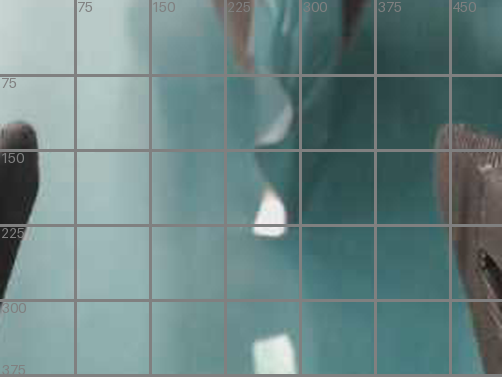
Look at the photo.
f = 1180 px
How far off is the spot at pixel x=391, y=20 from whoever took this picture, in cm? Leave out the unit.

42.0

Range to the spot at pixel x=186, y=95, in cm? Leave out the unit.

40.8

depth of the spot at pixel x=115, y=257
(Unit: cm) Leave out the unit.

38.9

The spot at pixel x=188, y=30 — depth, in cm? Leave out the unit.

41.7

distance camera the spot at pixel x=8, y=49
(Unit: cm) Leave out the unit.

41.3

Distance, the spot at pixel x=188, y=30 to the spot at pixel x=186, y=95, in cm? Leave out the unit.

2.5

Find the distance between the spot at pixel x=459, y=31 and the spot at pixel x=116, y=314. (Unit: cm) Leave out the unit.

15.6

